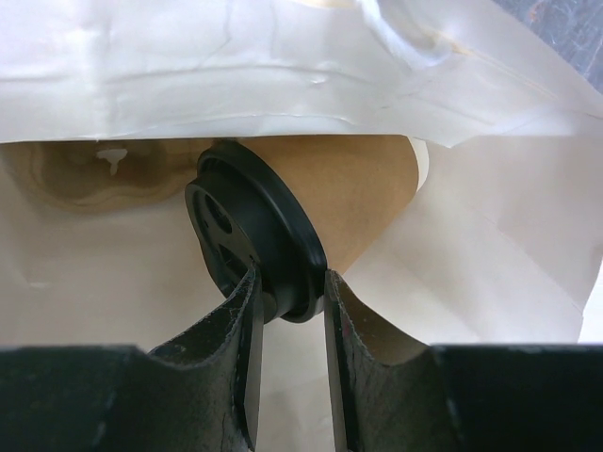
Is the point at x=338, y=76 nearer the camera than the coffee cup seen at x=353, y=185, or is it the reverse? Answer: The point at x=338, y=76, I think.
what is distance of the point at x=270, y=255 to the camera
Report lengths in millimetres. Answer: Its depth is about 136 mm.
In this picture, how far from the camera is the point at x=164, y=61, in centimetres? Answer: Estimated at 8.1 cm.
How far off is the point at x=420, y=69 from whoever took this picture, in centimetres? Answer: Somewhere near 9.5 cm.
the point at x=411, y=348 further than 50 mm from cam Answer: yes
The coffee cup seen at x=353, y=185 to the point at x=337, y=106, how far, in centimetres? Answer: 4.7 cm or so.
